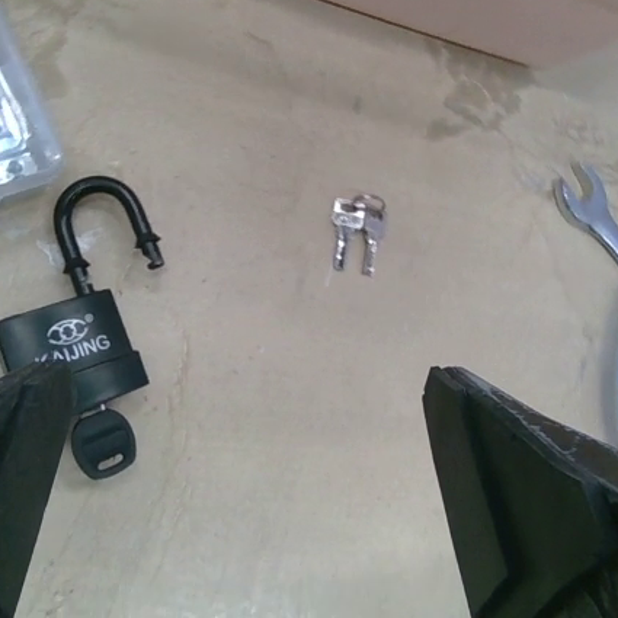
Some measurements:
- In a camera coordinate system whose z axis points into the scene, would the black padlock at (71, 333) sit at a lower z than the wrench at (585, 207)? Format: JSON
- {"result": "yes"}
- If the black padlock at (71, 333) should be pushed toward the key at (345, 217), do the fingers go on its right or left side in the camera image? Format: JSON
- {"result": "left"}
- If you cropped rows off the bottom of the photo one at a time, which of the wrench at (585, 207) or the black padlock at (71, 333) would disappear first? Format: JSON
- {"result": "the black padlock"}
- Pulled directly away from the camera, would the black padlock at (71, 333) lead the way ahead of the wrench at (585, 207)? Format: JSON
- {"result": "no"}
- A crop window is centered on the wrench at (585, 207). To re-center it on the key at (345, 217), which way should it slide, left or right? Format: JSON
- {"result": "left"}
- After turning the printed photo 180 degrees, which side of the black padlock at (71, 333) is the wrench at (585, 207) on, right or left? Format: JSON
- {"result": "left"}
